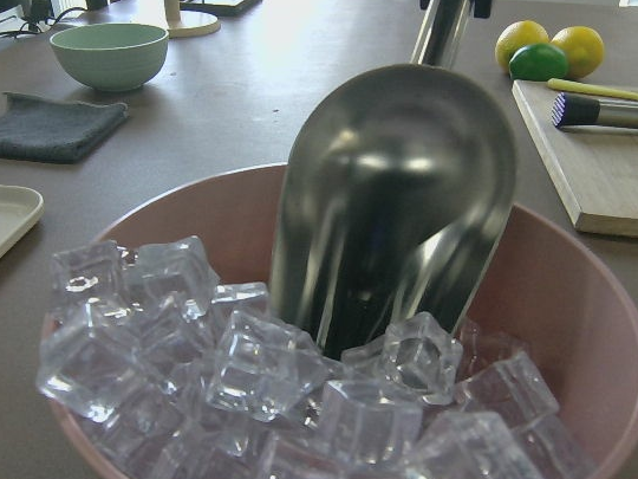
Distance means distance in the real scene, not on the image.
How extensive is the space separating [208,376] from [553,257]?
154 mm

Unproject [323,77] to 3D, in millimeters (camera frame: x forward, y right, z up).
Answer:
(721, 5, 211)

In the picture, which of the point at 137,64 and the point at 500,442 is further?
the point at 137,64

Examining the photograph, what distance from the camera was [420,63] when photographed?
232 mm

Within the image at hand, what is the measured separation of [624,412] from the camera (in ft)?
0.554

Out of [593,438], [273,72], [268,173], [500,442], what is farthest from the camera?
[273,72]

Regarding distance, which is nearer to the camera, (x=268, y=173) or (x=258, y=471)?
(x=258, y=471)

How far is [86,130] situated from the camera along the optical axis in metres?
0.522

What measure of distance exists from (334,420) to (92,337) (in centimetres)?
8.2

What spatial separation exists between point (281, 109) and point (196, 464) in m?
0.500

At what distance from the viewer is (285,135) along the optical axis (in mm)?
556

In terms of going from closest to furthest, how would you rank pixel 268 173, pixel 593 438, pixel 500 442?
1. pixel 500 442
2. pixel 593 438
3. pixel 268 173

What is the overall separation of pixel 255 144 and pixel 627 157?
1.105ft

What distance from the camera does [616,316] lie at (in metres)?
0.202

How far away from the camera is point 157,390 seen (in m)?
0.175

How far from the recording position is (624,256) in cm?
38.8

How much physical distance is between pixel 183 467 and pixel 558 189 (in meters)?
0.395

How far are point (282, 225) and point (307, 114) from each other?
1.287 feet

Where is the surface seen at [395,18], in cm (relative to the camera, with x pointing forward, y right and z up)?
(103.5, 14.1, 41.0)

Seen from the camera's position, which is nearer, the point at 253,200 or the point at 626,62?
the point at 253,200

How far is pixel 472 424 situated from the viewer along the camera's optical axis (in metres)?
0.156

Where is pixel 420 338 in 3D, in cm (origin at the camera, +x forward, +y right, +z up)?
(19.6, 3.6, -3.5)

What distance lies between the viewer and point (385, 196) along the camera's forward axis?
210 mm
